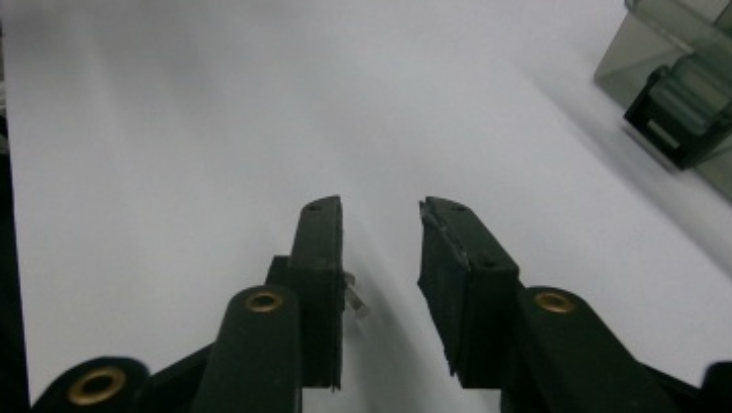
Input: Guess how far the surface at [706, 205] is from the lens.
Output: 14.8 centimetres
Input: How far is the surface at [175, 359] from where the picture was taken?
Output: 11.6 centimetres
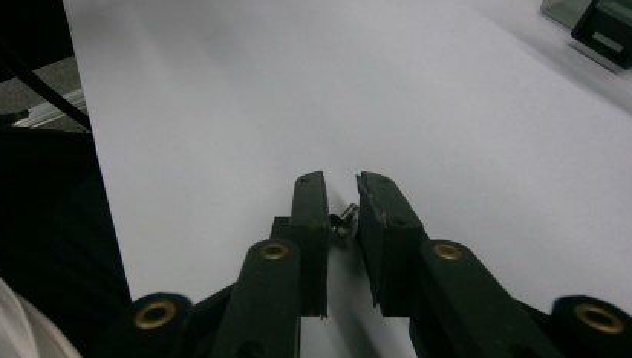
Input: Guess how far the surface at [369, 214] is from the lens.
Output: 8.4 centimetres
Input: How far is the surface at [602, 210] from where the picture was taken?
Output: 11.1 centimetres
